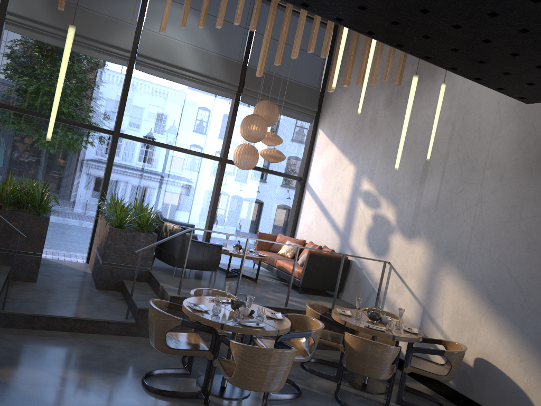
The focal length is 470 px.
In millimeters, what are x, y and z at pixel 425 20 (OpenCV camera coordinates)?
(317, -373, 958)

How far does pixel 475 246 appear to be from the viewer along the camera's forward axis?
18.9 feet

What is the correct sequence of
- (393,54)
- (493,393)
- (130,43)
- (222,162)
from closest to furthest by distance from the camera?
1. (493,393)
2. (393,54)
3. (130,43)
4. (222,162)

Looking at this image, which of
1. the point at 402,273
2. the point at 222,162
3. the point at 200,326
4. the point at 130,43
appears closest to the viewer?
the point at 200,326

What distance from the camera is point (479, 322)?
5517mm

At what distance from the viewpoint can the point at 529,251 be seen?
5.12 m

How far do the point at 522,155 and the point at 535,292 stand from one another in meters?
1.57

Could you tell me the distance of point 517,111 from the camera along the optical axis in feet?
18.4

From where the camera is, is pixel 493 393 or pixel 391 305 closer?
pixel 493 393

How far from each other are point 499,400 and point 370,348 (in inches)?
67.7

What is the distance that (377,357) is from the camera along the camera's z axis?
15.2ft

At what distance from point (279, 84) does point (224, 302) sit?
5774 mm

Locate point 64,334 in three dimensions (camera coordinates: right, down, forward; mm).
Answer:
(-2274, 1447, 5163)

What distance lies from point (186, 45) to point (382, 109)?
12.4 ft

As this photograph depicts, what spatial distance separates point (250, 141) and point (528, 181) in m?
4.25

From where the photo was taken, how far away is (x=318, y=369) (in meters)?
5.80

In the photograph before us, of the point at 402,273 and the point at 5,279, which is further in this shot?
the point at 402,273

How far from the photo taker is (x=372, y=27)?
1046 millimetres

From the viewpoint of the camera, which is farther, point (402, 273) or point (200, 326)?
point (402, 273)

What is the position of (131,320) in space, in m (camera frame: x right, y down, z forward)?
(-1.65, 1.40, 5.57)

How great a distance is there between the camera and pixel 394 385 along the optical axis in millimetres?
5818

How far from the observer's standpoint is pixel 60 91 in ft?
13.3

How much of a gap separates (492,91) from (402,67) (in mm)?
1717
